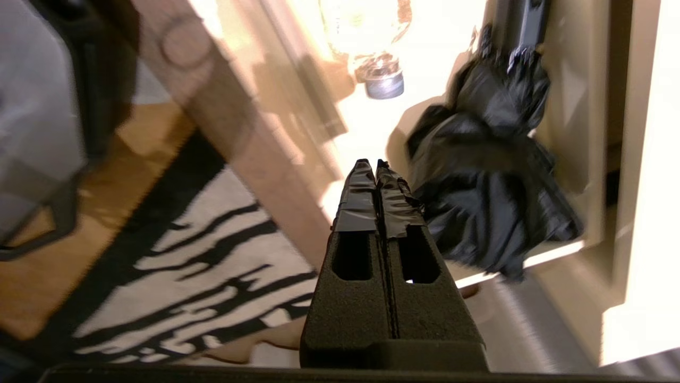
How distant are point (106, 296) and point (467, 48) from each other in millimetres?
993

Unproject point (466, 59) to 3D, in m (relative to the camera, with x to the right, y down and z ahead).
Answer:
(0.109, -0.117, 0.296)

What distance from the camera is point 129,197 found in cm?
69.7

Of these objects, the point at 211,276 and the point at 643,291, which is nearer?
the point at 643,291

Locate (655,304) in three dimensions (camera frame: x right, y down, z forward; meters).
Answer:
(0.299, 0.106, 0.320)

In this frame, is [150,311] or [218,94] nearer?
[218,94]

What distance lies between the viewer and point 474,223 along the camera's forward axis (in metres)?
0.313

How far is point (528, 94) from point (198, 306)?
0.922m

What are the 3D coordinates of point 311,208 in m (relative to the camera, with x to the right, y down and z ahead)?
(-0.069, 0.033, 0.756)

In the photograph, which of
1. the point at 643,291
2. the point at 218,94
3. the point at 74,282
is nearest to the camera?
the point at 643,291

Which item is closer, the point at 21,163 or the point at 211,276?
the point at 21,163

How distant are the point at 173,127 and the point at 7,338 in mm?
860

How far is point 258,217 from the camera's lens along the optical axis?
75.6cm

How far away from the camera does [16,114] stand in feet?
1.088

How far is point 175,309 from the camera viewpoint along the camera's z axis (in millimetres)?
916

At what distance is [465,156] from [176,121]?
21.04 inches

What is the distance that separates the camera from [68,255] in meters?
0.777

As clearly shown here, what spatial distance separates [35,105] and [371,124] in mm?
331

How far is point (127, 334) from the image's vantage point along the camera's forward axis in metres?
0.967

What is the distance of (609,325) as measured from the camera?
1.125ft

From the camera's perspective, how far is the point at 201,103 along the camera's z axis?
59.9cm

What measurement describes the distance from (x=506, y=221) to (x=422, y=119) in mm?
120

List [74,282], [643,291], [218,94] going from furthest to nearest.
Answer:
[74,282], [218,94], [643,291]
